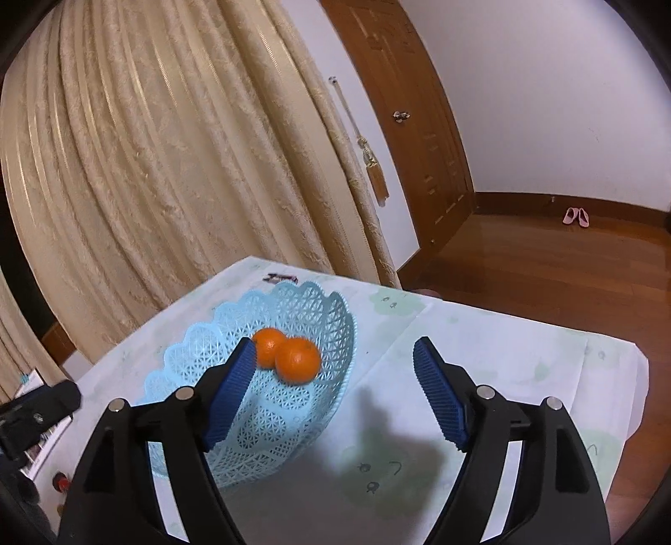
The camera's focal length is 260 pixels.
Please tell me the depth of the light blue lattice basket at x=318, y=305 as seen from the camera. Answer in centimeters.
approximately 22.9 centimetres

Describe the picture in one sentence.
An open black gripper with blue pads is over a table with a pale patterned cover, where a light blue openwork basket holds two oranges, with beige curtains, a brown wooden door and a pair of pink slippers on the wooden floor beyond.

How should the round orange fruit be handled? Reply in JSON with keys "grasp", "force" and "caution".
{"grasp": "close the fingers around opposite sides at its widest part", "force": "gentle but firm", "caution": "avoid squashing it, letting it roll or catching the basket rim"}

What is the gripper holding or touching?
The gripper is open and doesn't appear to be holding anything.

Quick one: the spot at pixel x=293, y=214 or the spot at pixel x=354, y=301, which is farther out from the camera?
the spot at pixel x=293, y=214

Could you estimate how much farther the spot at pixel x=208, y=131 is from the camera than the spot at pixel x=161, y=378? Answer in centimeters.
approximately 43.5 centimetres

